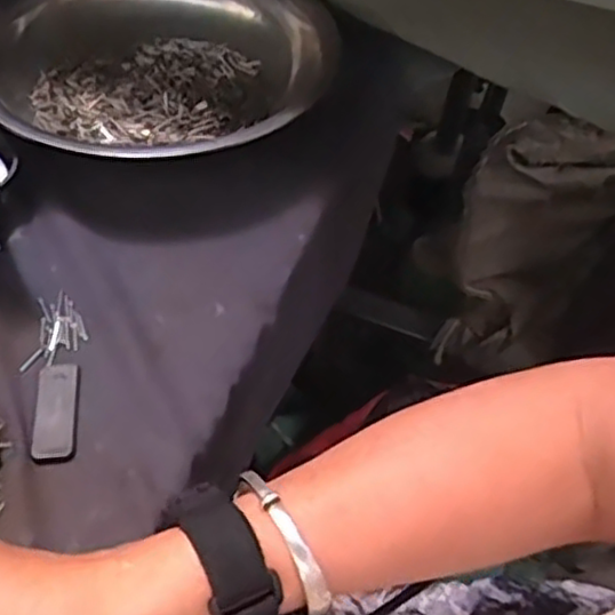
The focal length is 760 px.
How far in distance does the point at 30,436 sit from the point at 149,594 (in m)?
0.151

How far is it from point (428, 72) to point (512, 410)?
41.9 centimetres

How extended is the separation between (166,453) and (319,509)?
11.8 cm

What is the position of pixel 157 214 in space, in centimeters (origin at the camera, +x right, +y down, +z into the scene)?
(-10.5, -6.5, 52.0)

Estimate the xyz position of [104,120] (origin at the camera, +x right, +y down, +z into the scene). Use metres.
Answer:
(-0.148, -0.136, 0.538)

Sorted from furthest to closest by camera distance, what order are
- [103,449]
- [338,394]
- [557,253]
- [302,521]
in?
[338,394], [557,253], [103,449], [302,521]

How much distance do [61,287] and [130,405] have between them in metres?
0.098

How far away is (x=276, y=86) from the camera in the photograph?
0.558 metres

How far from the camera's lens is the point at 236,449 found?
0.556 m

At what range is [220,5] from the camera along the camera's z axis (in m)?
0.585

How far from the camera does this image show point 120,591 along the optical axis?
27.1 centimetres

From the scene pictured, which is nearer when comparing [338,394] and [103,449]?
[103,449]

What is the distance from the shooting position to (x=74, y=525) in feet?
1.204

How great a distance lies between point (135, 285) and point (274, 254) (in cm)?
9.2

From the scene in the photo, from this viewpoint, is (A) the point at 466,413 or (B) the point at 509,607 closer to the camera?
(A) the point at 466,413

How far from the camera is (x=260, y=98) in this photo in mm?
566

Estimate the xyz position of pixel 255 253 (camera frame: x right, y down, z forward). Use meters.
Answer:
(-0.033, -0.035, 0.479)

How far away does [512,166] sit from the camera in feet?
2.251

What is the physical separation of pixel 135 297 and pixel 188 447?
0.102 meters

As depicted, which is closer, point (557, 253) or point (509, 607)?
point (509, 607)

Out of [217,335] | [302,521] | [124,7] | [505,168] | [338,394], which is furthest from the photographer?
[338,394]

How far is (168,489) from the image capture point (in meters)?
0.378

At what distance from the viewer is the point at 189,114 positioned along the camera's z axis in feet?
1.796
